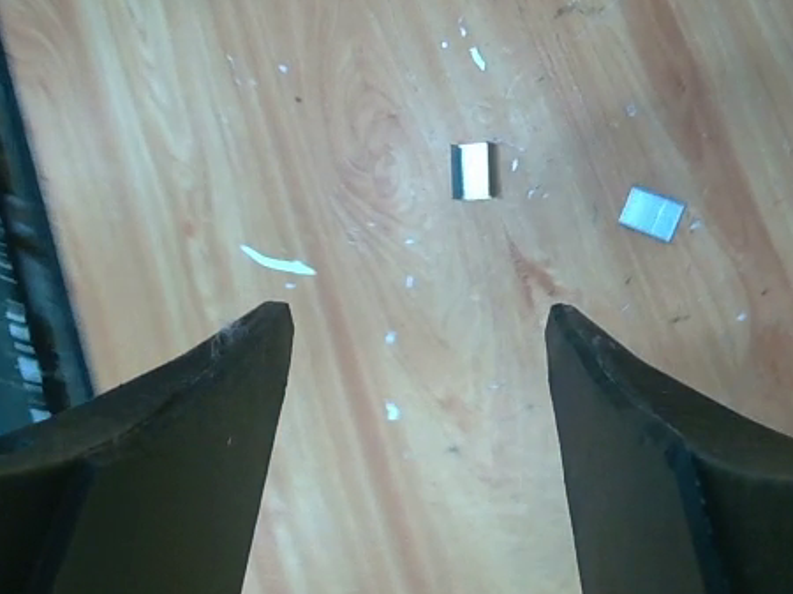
Centering the tool tip on the white scrap at x=293, y=267 calls for a sideways translation of 0.051 metres left.
The forward offset of the white scrap at x=293, y=267 from the gripper's fingertips along the tool axis is 0.076 metres.
